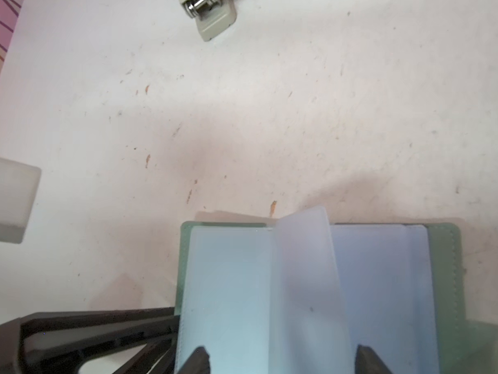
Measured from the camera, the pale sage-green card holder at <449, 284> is twelve centimetres away.
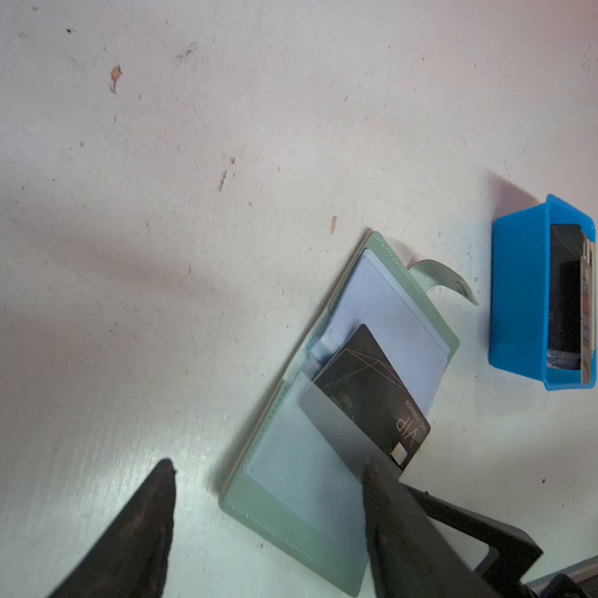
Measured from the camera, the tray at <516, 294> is twenty-six centimetres away.
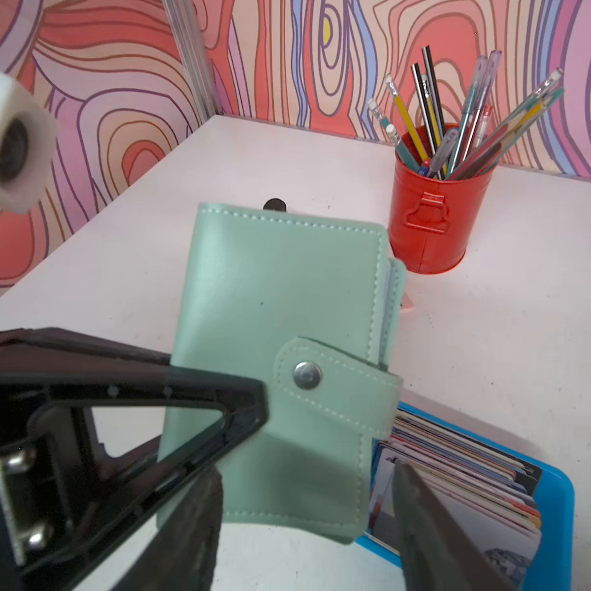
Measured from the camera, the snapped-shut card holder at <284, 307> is eleven centimetres away.
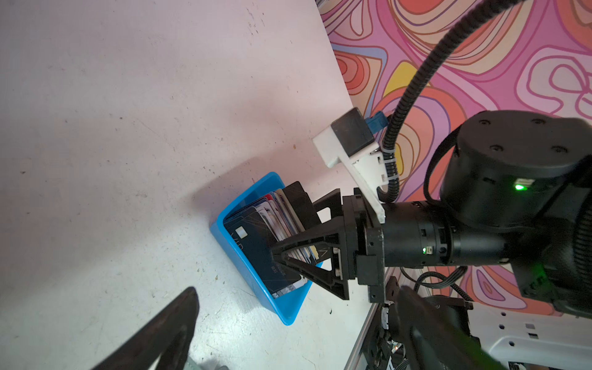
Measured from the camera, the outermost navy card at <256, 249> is twenty-two centimetres away.
